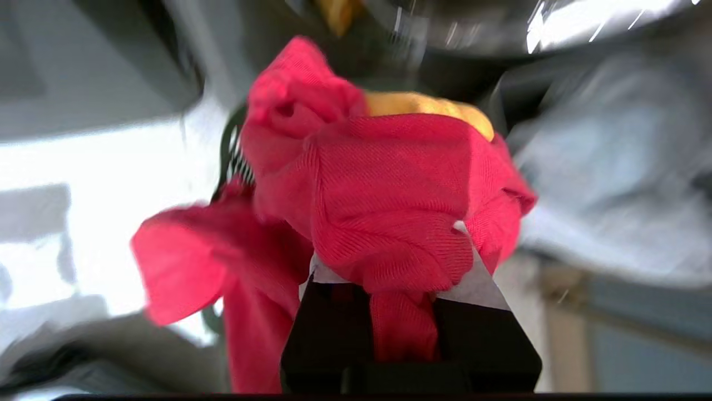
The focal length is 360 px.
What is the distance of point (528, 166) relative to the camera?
0.491 meters

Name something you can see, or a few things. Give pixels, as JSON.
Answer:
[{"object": "yellow-orange cloth", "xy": [428, 106]}, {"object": "bright pink-red garment", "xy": [384, 211]}]
